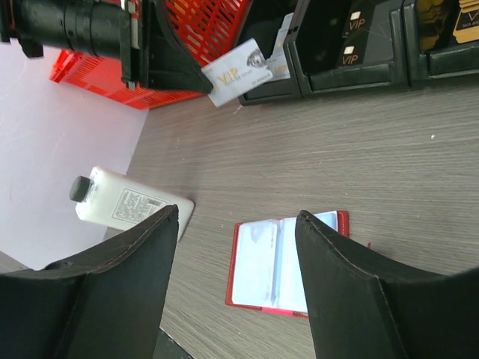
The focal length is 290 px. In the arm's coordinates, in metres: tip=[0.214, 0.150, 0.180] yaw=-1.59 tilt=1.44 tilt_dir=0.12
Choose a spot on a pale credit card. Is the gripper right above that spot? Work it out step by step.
Pale credit card: at (240, 70)
Spot straight below the gripper: (378, 267)
Offset right in the picture: about -0.076 m
Offset up in the picture: about 0.231 m
Picture right, in the arm's axes = (cos(yaw), sin(yaw)) = (cos(-1.59), sin(-1.59)) = (-0.019, -1.000)
Picture up, in the arm's axes = (-sin(yaw), cos(yaw)) = (1.000, -0.019)
Move = offset right * picture right + offset up * picture up = -0.076 * (-0.019, -1.000) + 0.231 * (1.000, -0.019) = (0.232, 0.072) m
New position = tip + move = (0.214, 0.150) + (0.232, 0.072) = (0.446, 0.222) m
Length of the move = sqrt(0.232^2 + 0.072^2) = 0.243 m
Lined up (within 0.02 m)? 0.243 >= 0.02, so no
